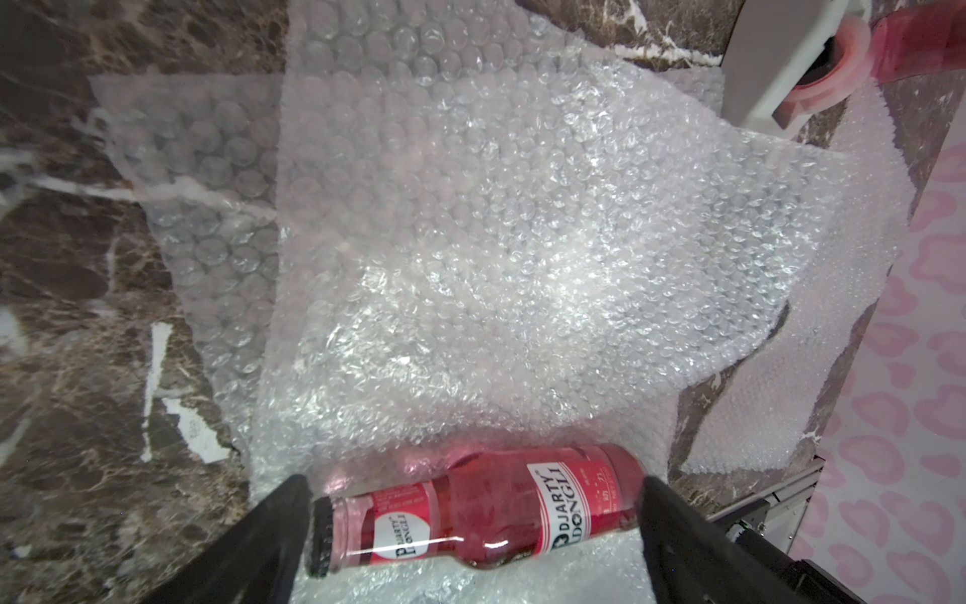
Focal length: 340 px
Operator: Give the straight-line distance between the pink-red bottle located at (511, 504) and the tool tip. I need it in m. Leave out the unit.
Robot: 0.092
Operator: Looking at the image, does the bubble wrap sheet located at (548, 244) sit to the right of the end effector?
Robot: Yes
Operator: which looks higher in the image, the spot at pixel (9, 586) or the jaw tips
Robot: The jaw tips
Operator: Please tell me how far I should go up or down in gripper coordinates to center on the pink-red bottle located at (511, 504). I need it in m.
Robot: down by 0.076
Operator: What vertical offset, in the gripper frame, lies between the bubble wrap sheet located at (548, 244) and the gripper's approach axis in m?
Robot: up by 0.027
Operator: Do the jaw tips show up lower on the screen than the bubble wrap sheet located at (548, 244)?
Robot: Yes
